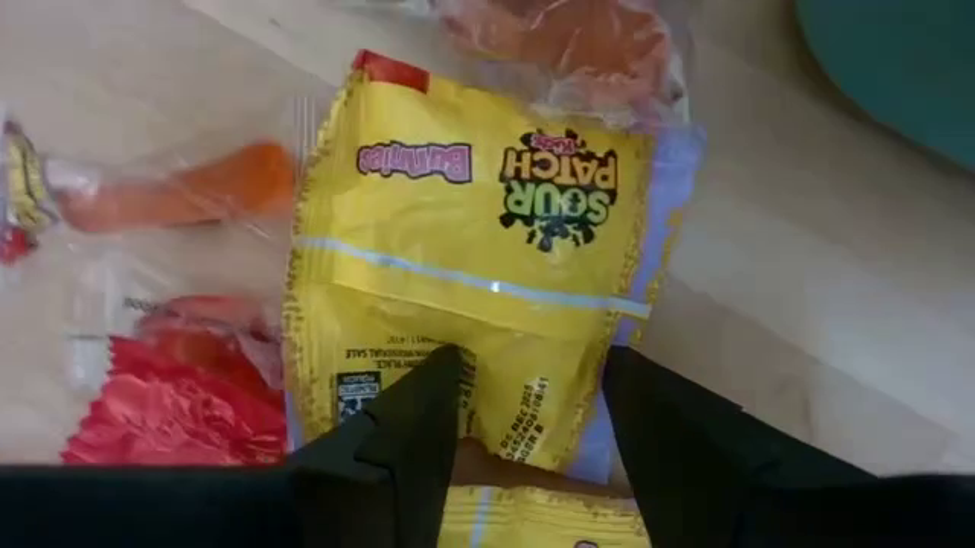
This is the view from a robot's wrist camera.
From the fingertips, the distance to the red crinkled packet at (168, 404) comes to 3 inches.
